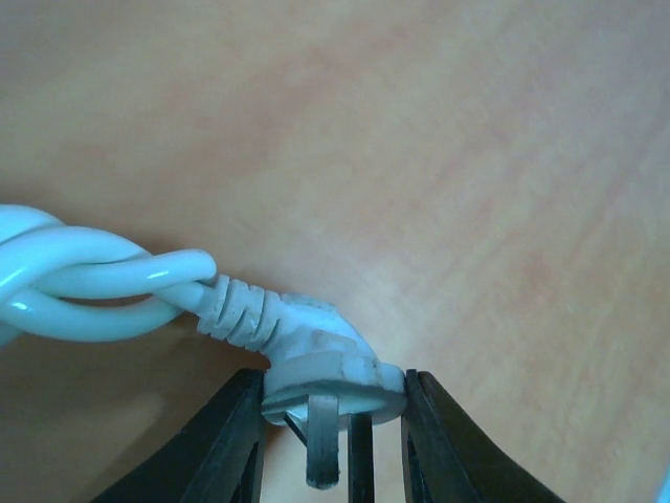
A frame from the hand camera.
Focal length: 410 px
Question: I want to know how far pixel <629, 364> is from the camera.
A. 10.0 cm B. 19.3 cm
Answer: B

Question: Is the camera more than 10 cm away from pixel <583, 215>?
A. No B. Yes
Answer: B

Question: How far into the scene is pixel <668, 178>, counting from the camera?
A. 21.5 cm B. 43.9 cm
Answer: A

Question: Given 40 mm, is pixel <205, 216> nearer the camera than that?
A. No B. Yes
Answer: A

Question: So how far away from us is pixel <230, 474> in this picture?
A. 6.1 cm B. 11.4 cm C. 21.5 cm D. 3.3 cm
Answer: A

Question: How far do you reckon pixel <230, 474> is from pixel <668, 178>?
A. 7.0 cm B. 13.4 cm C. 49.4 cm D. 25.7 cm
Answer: D

